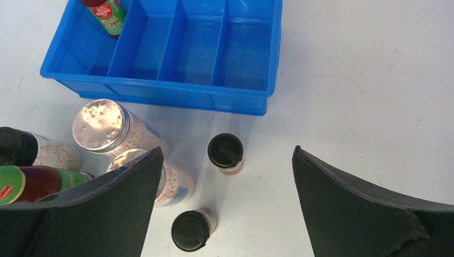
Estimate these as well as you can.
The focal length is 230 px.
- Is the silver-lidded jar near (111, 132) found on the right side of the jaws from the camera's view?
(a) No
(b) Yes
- (a)
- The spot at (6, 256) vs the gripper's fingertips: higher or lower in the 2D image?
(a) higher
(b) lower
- (b)
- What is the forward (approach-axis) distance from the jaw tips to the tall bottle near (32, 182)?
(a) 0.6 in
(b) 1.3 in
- (b)
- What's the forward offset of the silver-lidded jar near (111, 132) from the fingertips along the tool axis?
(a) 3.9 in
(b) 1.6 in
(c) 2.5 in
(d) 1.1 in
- (c)
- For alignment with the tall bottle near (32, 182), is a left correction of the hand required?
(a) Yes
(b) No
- (a)
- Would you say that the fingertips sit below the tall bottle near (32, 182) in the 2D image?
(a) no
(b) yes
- (a)
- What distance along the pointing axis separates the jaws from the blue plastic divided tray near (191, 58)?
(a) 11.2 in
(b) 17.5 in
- (a)
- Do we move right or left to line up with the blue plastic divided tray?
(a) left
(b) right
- (a)
